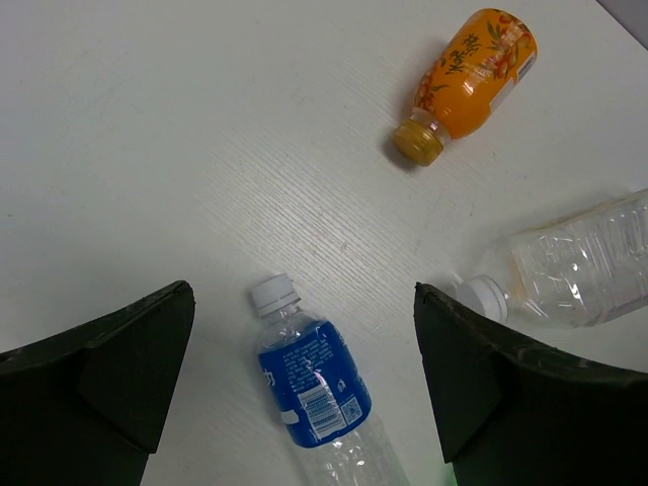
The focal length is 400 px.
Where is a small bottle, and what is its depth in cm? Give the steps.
Pixel: (574, 272)
Edge pixels: (545, 226), (579, 326)
Apparent size = sqrt((579 - 545)^2 + (326 - 226)^2) = 106 px
Physical size: about 7.8 cm
Depth = focal length * physical size / apparent size = 400 * 7.8 / 106 = 29.4 cm
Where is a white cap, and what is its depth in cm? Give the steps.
Pixel: (273, 294)
Edge pixels: (254, 302), (293, 285)
Apparent size = sqrt((293 - 254)^2 + (302 - 285)^2) = 43 px
Physical size: about 2.9 cm
Depth = focal length * physical size / apparent size = 400 * 2.9 / 43 = 27.0 cm
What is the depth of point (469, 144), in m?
0.36
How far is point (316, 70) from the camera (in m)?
0.33
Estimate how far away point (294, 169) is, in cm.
32.5
